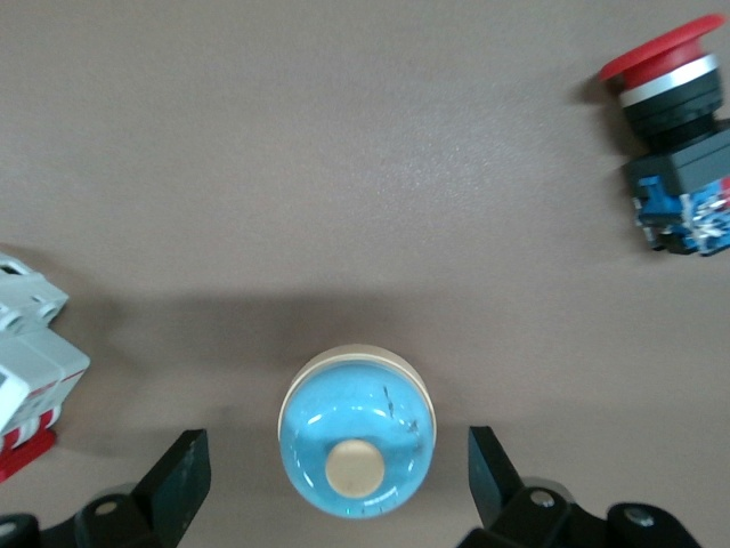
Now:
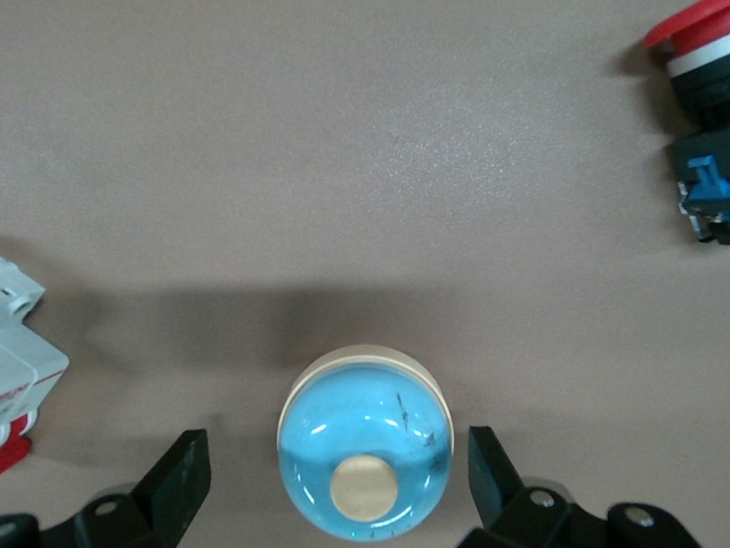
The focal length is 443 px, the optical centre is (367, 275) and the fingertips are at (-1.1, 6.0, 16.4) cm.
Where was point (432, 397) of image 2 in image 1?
[416, 390]
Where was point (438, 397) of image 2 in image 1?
[421, 390]
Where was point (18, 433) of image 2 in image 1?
[45, 426]
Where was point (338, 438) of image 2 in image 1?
[332, 426]
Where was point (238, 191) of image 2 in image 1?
[242, 207]
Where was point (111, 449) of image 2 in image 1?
[128, 440]
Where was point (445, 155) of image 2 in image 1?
[426, 175]
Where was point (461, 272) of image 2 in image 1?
[442, 278]
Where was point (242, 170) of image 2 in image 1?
[245, 189]
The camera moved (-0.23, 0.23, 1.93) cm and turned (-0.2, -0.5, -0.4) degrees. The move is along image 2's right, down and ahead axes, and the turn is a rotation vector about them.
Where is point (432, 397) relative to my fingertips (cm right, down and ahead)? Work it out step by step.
Match in image 1: (416, 390)
Lens distortion: small
Without the rotation = (416, 390) rotated by (0.2, 0.5, 0.4) degrees = (419, 389)
Parallax in x = 419 - 432 = -13 px
Pixels from centre = 419 - 367 = 52 px
Depth = (focal length × move right - pixels from centre × move ahead) / parallax = (443 × (-0.23) - 52 × 1.93) / (-13) = (-101.89 - 100.36) / (-13) = -202.25 / (-13) = 15.6 cm
Right of the camera = (x - centre x) × depth / focal length = (432 - 367) × 15.6 / 443 = 2.3 cm
Down from the camera = (y - centre y) × depth / focal length = (397 - 275) × 15.6 / 443 = 4.3 cm
From the fingertips = (right, down, depth) - fingertips = (2.3, 4.3, 15.6) - (-1.1, 6.0, 16.4) = (3.4, -1.7, -0.8) cm
Would closing now pinch that exact spot? maybe
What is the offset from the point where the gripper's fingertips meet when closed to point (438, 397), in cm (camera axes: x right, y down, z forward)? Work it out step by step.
Match in image 1: (421, 390)
Lens distortion: small
Without the rotation = (421, 390) rotated by (0.2, 0.5, 0.4) degrees = (424, 389)
Parallax in x = 424 - 438 = -14 px
Pixels from centre = 424 - 367 = 57 px
Depth = (focal length × move right - pixels from centre × move ahead) / parallax = (443 × (-0.23) - 57 × 1.93) / (-14) = (-101.89 - 110.01) / (-14) = -211.9 / (-14) = 15.1 cm
Right of the camera = (x - centre x) × depth / focal length = (438 - 367) × 15.1 / 443 = 2.4 cm
Down from the camera = (y - centre y) × depth / focal length = (397 - 275) × 15.1 / 443 = 4.2 cm
From the fingertips = (right, down, depth) - fingertips = (2.4, 4.2, 15.1) - (-1.1, 6.0, 16.4) = (3.5, -1.8, -1.3) cm
Would closing now pinch that exact spot? no
